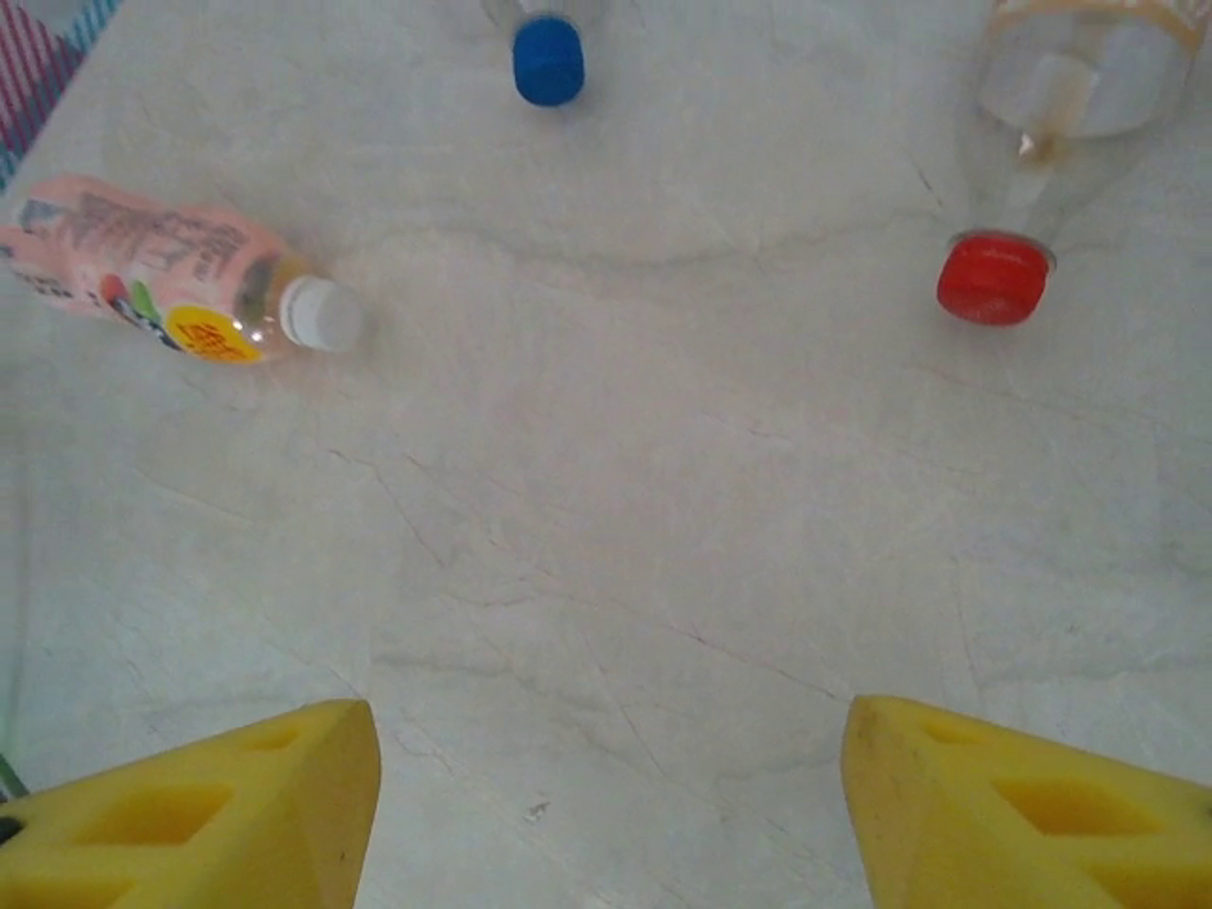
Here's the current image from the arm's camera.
Any idea how far the red cap at (991,277) is from the blue cap at (548,57)?
(1) 4.1 inches
(2) 2.2 inches
(3) 7.7 inches
(4) 14.5 inches
Answer: 3
Hey, how wide's the red cap at (991,277)?
(1) 2.3 inches
(2) 1.2 inches
Answer: 2
I'm trying to tell which is farther from the camera, the red cap at (991,277) or the blue cap at (548,57).
(1) the blue cap
(2) the red cap
Answer: 1
